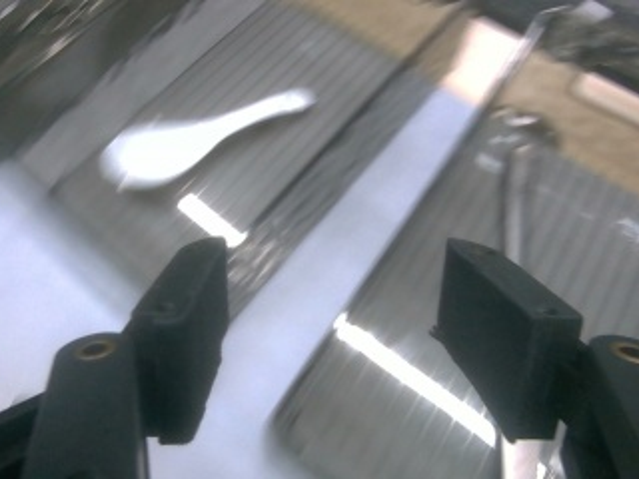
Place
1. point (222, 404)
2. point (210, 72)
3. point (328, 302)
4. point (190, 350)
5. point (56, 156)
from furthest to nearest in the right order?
point (210, 72) → point (56, 156) → point (328, 302) → point (222, 404) → point (190, 350)

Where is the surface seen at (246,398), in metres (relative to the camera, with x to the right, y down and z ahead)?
(-0.039, 0.084, 0.228)

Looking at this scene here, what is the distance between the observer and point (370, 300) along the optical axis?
24.9 centimetres

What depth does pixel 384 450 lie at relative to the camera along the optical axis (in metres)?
0.220

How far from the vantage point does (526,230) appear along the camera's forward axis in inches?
10.58

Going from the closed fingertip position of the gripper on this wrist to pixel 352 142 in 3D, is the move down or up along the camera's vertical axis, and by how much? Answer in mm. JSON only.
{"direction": "up", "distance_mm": 70}

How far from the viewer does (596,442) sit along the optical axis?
6.3 centimetres

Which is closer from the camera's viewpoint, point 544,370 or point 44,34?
point 544,370

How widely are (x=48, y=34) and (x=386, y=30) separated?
10.07 inches

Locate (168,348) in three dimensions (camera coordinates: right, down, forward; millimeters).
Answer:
(-24, 17, 67)

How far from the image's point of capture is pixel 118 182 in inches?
10.73

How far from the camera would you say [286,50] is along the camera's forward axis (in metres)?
0.317

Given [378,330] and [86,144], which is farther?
[86,144]

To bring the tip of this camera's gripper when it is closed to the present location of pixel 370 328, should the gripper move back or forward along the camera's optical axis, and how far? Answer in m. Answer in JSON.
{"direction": "forward", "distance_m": 0.130}

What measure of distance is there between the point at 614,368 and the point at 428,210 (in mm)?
212

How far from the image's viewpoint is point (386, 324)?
0.244m

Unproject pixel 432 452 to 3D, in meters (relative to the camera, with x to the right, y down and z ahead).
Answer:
(0.056, 0.107, 0.221)

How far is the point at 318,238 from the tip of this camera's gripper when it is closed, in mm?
150

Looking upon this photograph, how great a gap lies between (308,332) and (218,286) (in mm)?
159

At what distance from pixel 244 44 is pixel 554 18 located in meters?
0.200

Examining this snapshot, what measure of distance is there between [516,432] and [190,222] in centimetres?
22.3

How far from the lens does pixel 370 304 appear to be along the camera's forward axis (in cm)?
24.8

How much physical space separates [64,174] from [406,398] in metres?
0.251

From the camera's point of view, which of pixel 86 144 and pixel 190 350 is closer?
pixel 190 350

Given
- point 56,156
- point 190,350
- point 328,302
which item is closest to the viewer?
point 190,350

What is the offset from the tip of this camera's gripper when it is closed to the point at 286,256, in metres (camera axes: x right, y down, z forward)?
(-0.022, 0.003, 0.144)

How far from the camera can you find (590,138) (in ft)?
0.943
